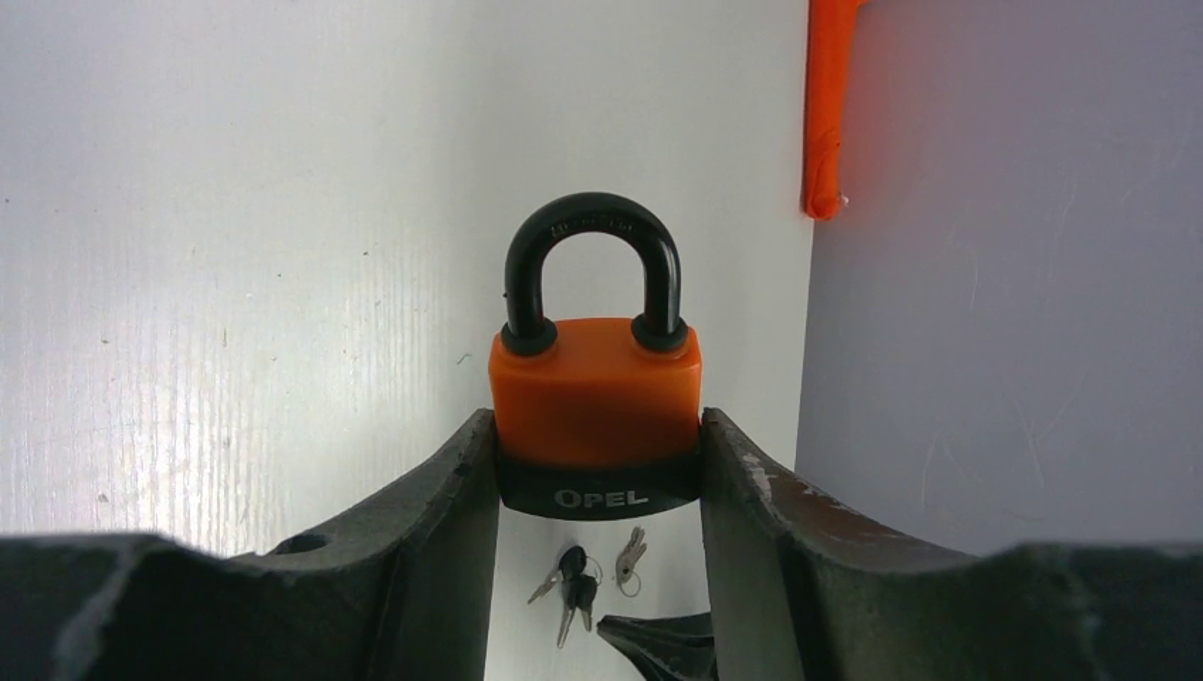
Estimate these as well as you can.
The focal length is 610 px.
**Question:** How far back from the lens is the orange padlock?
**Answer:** 4.6 inches

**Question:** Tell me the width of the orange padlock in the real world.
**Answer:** 1.6 inches

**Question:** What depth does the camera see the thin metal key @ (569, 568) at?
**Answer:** 16.9 inches

